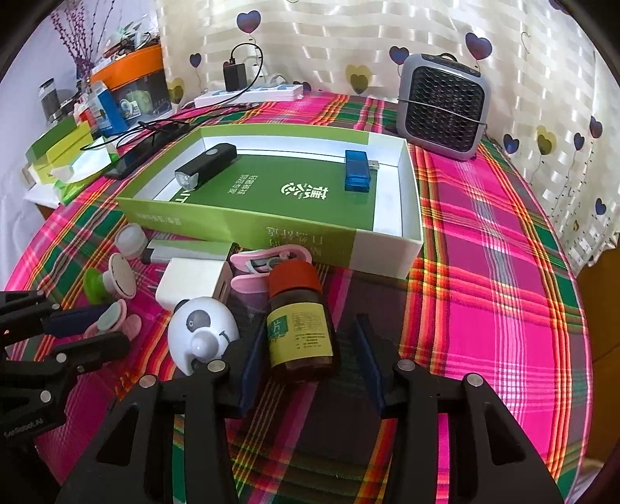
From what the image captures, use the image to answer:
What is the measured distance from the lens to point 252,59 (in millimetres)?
416

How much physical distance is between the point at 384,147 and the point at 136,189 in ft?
0.805

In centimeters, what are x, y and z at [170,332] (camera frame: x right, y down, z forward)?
(-7.0, 3.6, 10.2)

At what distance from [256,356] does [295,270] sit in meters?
0.046

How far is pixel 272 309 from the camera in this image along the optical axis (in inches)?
4.17

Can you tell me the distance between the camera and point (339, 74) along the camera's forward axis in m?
0.413

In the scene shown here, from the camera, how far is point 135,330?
119 mm

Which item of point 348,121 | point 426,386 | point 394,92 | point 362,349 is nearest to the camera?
point 426,386

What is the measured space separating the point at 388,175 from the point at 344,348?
171mm

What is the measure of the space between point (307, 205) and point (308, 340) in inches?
4.74

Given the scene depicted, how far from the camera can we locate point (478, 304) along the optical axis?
129mm

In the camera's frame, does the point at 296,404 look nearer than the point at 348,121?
Yes

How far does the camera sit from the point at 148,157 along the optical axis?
10.83 inches

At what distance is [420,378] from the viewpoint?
6.7cm

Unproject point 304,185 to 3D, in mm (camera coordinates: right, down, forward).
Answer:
(-3, -65, 202)

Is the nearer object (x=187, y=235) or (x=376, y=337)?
(x=376, y=337)

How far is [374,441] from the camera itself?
0.285 feet
